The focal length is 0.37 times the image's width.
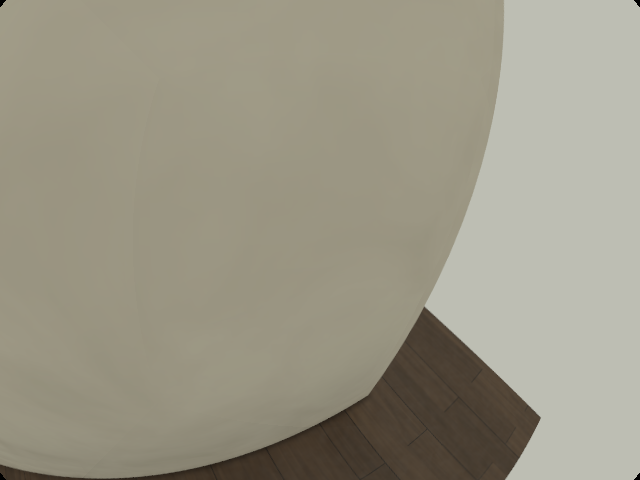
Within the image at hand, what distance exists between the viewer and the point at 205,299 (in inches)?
8.65

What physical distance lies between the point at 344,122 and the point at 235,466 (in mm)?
1246

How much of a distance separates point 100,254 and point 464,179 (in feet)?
1.70

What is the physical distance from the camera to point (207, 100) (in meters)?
0.13

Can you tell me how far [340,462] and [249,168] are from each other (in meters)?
1.18

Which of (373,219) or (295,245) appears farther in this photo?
(373,219)

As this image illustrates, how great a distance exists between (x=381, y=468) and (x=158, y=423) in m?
0.97

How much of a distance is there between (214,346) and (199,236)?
16.2 centimetres

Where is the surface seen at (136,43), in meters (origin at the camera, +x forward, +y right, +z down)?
(0.082, -0.118, -0.126)

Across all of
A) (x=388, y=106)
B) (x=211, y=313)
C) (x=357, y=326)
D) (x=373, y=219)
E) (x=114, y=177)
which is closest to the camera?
(x=114, y=177)

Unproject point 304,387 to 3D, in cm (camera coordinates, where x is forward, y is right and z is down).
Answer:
(49.1, -3.7, 35.0)

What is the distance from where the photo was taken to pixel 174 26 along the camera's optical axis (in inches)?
3.51

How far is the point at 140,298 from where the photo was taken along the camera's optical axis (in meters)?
0.18

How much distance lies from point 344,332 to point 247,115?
0.39 m

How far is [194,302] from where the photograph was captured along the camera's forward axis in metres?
0.21

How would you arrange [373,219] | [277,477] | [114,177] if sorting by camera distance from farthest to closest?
[277,477] → [373,219] → [114,177]

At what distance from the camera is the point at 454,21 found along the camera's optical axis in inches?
7.07

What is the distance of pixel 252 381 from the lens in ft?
1.17

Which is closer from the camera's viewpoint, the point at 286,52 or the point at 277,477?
the point at 286,52

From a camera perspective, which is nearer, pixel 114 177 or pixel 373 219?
pixel 114 177

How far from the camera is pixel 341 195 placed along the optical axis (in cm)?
24.3

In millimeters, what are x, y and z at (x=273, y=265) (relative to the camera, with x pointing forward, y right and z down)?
(245, -49, 27)

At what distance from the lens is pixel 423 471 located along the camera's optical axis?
64.6 cm
